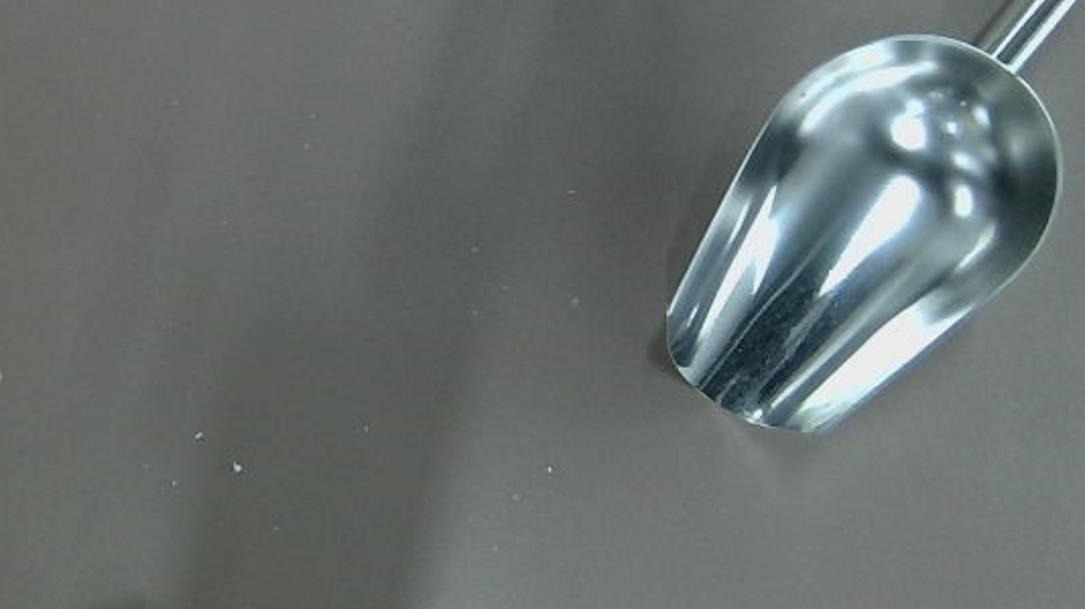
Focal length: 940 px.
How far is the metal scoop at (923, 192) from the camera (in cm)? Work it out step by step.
True size ≈ 9.6 cm
Opposite edges: (821, 67), (1000, 287)
Size in the image = sqrt((1000 - 821)^2 + (287 - 67)^2) = 284 px
Depth = focal length * true size / size in the image = 940 * 9.6 / 284 = 31.8 cm
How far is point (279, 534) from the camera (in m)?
0.36
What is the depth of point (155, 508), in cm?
35.9
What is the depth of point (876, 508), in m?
0.34
